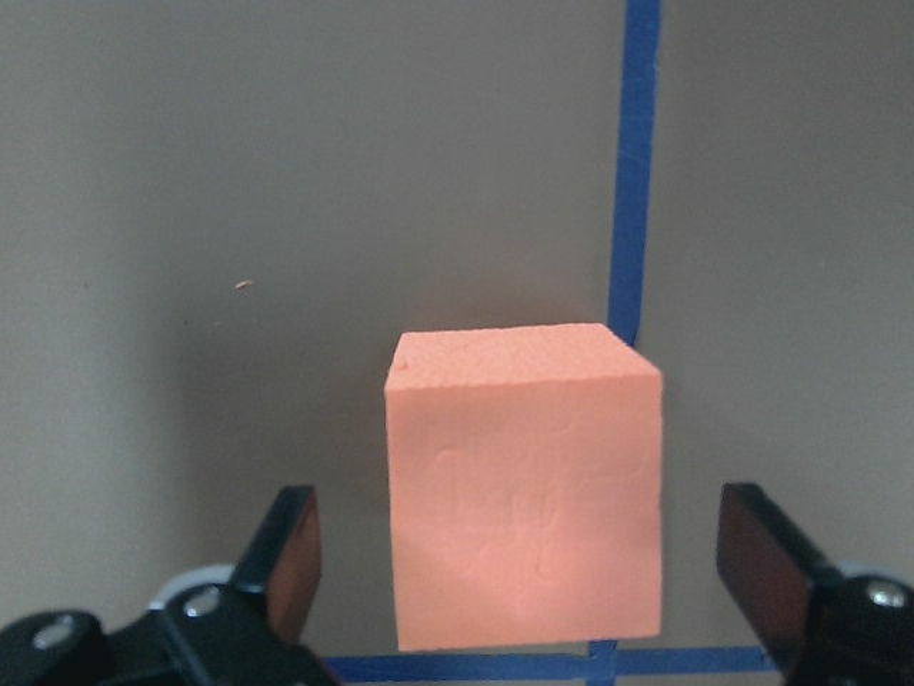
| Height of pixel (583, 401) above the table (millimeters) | 60 |
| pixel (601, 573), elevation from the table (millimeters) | 62 |
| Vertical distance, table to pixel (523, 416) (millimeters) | 61 |
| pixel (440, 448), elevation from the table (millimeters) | 61 |
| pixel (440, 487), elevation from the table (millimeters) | 61 |
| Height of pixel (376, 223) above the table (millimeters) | 0 |
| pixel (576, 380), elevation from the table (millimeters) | 60 |
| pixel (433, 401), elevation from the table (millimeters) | 60 |
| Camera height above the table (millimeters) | 195 |
